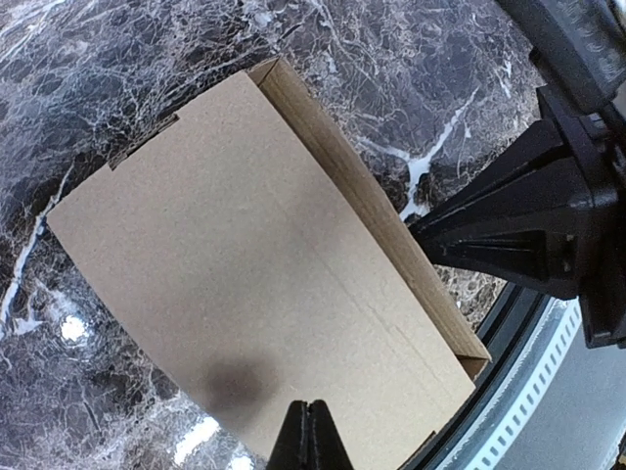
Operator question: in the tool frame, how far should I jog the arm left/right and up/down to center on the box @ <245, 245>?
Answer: left by 2.3 centimetres / up by 3.8 centimetres
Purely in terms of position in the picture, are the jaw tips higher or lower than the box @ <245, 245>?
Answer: lower
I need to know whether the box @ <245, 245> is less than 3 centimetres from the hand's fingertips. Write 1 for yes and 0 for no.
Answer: 0
